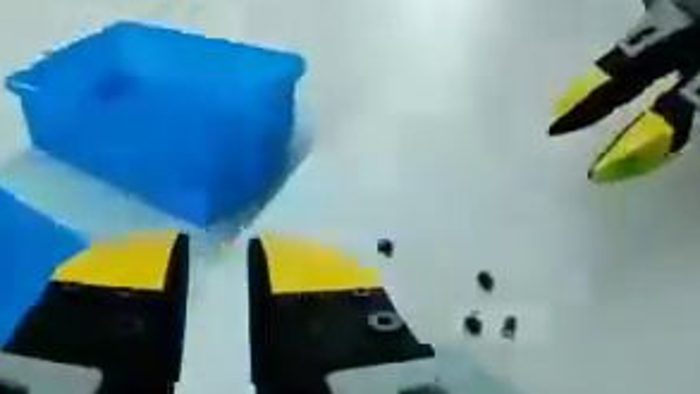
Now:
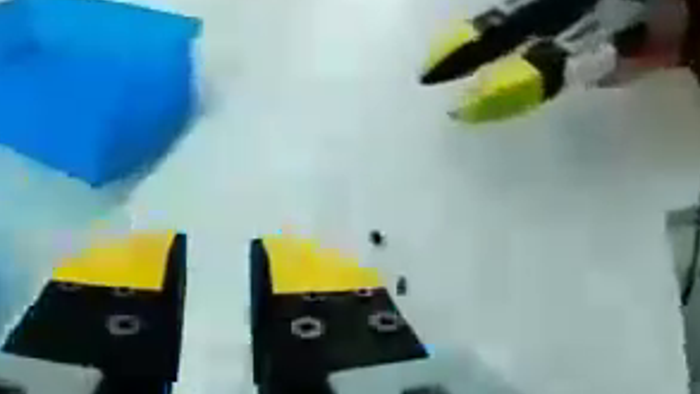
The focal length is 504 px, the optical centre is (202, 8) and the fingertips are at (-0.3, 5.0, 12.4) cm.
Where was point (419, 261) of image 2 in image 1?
[531, 305]
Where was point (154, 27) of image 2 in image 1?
[256, 65]
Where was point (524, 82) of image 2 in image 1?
[656, 138]
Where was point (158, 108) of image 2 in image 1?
[264, 147]
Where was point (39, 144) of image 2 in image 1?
[139, 180]
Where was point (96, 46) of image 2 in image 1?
[195, 83]
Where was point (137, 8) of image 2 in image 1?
[239, 45]
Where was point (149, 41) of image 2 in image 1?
[252, 79]
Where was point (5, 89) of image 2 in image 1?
[101, 123]
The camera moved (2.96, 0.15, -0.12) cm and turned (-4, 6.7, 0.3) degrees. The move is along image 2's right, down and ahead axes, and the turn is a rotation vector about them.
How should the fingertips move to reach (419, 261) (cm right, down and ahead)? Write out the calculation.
In image 1: (531, 305)
Lens distortion: too large to triangulate
Depth by eye ≈ 20.3 cm
Right of the camera ≈ 10.4 cm
Down from the camera ≈ 12.0 cm
Offset = (right, down, depth) - fingertips = (10.4, 12.0, 20.3) - (-0.3, 5.0, 12.4) = (10.7, 7.0, 7.9) cm
Between the fingers? no
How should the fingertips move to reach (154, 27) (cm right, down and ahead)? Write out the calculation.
In image 1: (256, 65)
Lens distortion: small
Corrected for the turn = (256, 65) rotated by (4, -6.7, -0.3) degrees = (197, 29)
Shift in x = 197 - 154 = 43 px
Pixels from centre = 197 - 202 = -5 px
Depth = (focal length × move right - pixels from centre × move ahead) / shift = (504 × 2.96 - (-5) × (-0.12)) / 43 = (1491.84 - 0.6) / 43 = 1491.24 / 43 = 34.7 cm
Right of the camera = (x - centre x) × depth / focal length = (154 - 202) × 34.7 / 504 = -3.3 cm
Down from the camera = (y - centre y) × depth / focal length = (27 - 8) × 34.7 / 504 = 1.3 cm
Offset = (right, down, depth) - fingertips = (-3.3, 1.3, 34.7) - (-0.3, 5.0, 12.4) = (-3.0, -3.7, 22.3) cm
Between the fingers? no
